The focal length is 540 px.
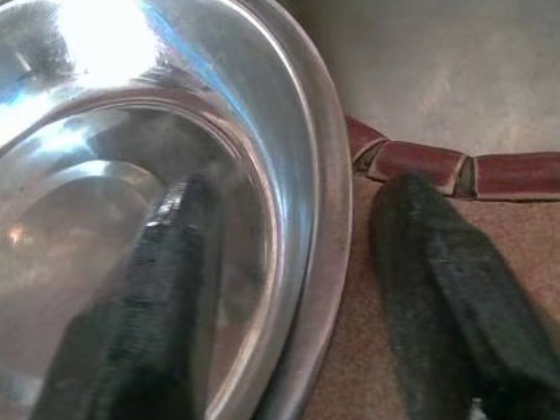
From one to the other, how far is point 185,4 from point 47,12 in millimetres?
50

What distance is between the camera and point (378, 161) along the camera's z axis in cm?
12.6

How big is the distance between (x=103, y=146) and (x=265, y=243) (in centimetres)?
7.4

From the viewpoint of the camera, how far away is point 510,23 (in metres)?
0.323

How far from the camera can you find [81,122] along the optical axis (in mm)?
165

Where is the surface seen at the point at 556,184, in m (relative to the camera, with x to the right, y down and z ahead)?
(0.055, -0.005, 0.109)

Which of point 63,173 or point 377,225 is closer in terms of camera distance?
point 377,225

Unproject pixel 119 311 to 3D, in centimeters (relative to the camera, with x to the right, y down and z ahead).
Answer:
(-1.9, 1.2, 6.5)

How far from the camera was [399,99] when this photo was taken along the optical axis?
33.4 centimetres

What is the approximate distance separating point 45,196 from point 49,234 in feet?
0.047

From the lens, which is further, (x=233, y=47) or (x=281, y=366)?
(x=233, y=47)

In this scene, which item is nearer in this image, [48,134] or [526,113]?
[48,134]

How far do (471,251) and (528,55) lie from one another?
0.284 m

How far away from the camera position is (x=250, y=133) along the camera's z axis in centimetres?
12.7

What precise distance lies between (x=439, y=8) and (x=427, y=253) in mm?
312

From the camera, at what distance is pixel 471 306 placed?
2.61 inches

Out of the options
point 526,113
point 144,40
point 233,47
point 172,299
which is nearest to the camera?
point 172,299

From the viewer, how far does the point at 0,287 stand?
0.502ft

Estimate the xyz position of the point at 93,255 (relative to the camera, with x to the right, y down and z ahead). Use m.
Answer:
(-0.051, 0.012, 0.145)

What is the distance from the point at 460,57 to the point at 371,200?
9.90 inches

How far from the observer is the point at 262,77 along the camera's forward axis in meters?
0.120

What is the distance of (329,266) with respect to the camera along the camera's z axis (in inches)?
3.23

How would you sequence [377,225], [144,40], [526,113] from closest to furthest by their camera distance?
[377,225]
[144,40]
[526,113]
